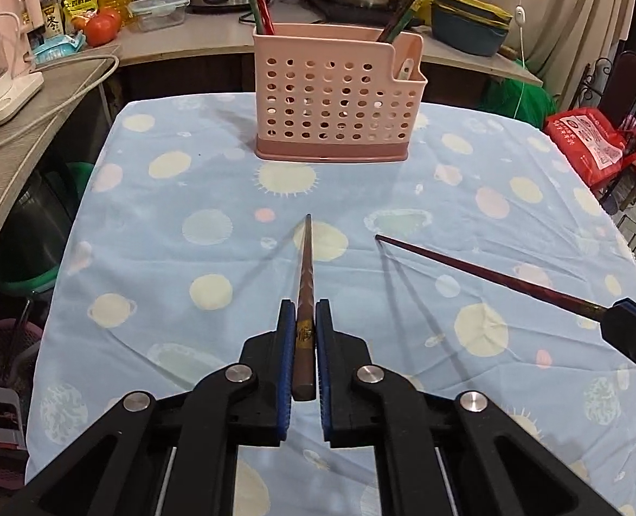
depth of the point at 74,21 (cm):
55
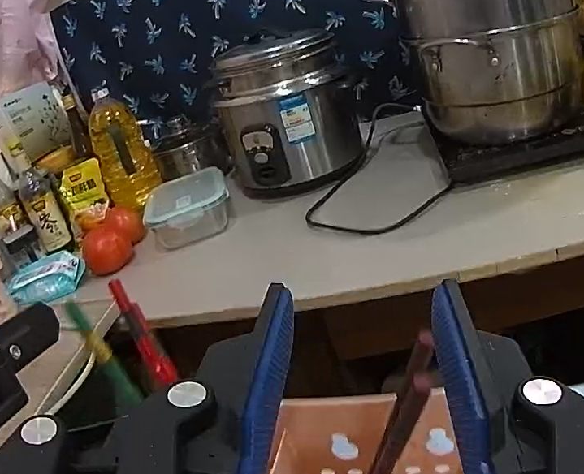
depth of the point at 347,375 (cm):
83
